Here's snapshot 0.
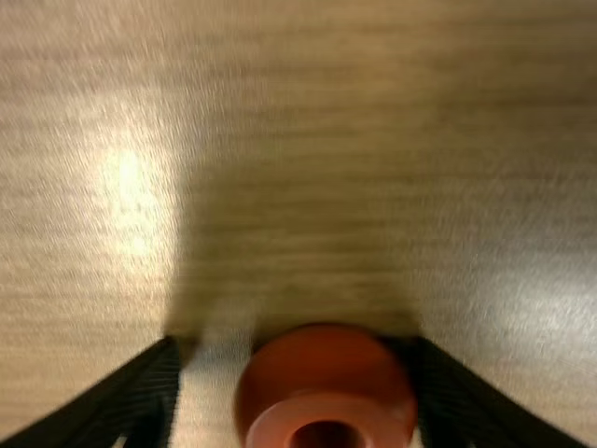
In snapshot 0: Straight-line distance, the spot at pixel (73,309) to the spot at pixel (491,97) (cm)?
10.2 centimeters.
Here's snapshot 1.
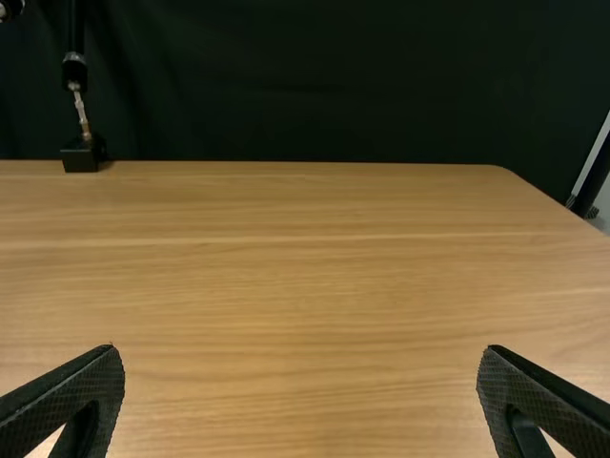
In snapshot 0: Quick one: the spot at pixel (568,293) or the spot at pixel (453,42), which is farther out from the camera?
The spot at pixel (568,293).
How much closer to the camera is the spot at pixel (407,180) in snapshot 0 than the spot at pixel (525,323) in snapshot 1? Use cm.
25.6 centimeters.
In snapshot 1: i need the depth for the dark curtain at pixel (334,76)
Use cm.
66.3 centimeters.
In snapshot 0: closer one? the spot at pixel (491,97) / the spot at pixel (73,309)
The spot at pixel (491,97).
